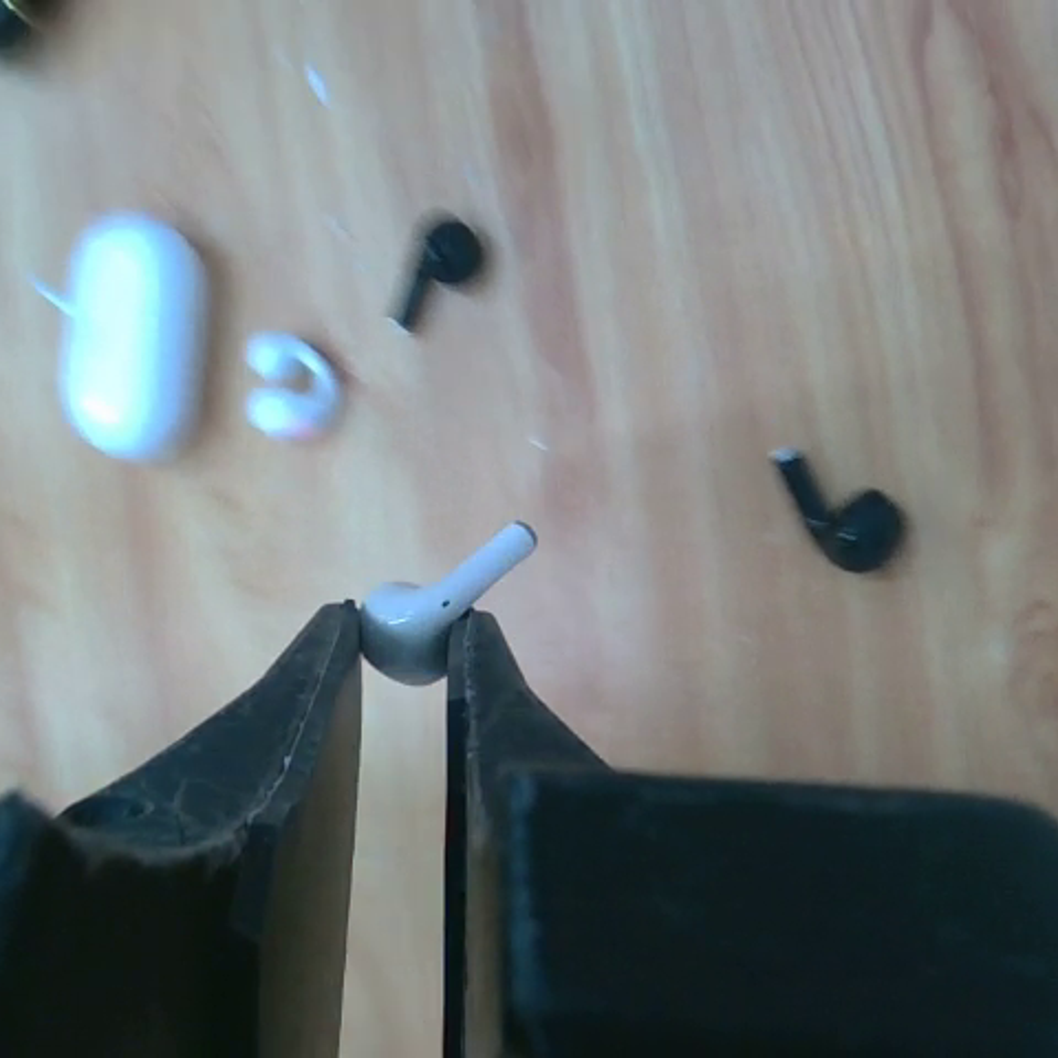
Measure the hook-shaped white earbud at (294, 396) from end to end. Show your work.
Real size ≈ 2.8 cm
Endpoints: (294, 336), (294, 439)
Size in the image = 439 - 336 = 103 px
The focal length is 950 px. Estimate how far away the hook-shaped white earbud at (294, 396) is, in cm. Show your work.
Depth = focal length * real size / size in the image = 950 * 2.8 / 103 = 25.8 cm
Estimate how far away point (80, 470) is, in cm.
30.2
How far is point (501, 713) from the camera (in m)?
0.099
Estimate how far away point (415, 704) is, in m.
0.257
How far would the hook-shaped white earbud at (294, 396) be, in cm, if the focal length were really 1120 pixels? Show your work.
Depth = focal length * real size / size in the image = 1120 * 2.8 / 103 = 30.4 cm
